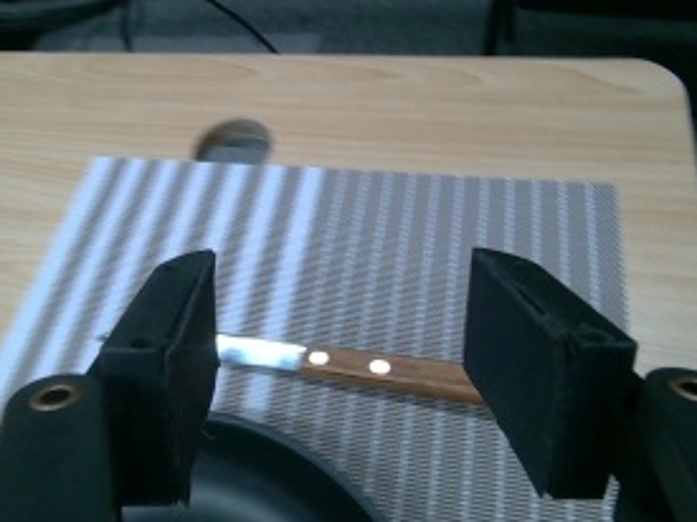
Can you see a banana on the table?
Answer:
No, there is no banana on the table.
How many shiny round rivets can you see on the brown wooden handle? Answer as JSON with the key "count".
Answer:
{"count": 2}
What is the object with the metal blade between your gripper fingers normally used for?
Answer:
Cutting food
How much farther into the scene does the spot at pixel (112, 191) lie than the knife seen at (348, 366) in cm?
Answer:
approx. 7.6 centimetres
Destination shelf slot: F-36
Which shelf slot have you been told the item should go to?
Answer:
The item should go to shelf slot F-36.
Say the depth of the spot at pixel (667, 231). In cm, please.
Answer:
approx. 27.5 centimetres
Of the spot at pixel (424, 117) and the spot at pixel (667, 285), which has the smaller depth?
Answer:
the spot at pixel (667, 285)
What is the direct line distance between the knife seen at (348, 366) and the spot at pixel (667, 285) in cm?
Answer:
approx. 14.9 centimetres
